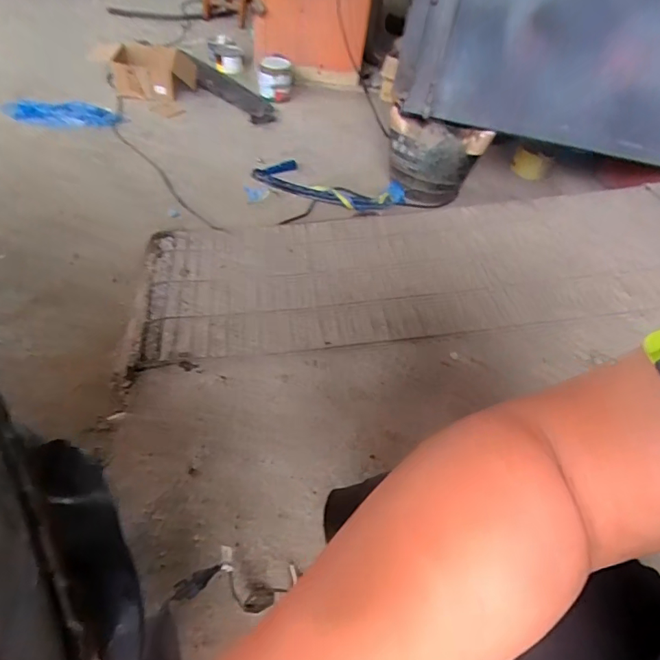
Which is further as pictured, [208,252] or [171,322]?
[208,252]

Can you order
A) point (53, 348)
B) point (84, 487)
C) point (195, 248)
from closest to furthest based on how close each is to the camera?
1. point (84, 487)
2. point (53, 348)
3. point (195, 248)

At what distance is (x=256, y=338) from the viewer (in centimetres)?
104.4

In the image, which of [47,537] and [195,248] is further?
[195,248]

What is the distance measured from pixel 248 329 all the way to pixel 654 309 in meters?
1.011

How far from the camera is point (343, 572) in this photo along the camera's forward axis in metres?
0.204

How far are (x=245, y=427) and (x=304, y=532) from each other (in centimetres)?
24.0

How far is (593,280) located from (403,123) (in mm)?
880

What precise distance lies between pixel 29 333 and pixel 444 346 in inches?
39.47

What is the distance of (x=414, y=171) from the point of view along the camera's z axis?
162.3 cm

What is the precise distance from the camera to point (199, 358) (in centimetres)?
101.1

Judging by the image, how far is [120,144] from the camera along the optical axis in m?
1.683

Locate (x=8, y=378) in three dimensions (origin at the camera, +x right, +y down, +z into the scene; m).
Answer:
(-0.748, 0.113, 1.026)

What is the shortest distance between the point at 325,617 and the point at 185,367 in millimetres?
876

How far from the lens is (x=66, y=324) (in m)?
1.117

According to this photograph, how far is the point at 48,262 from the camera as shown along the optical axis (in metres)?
1.224

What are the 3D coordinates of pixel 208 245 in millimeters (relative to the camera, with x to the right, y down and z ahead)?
(-360, -250, 1311)

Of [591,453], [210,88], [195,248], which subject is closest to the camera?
[591,453]

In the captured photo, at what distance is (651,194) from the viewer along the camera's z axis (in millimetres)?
1435

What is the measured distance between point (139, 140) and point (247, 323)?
42.58 inches

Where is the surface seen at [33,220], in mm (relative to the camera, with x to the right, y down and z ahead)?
(-907, -335, 1351)

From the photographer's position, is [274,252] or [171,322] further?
[274,252]

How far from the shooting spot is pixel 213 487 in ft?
2.692
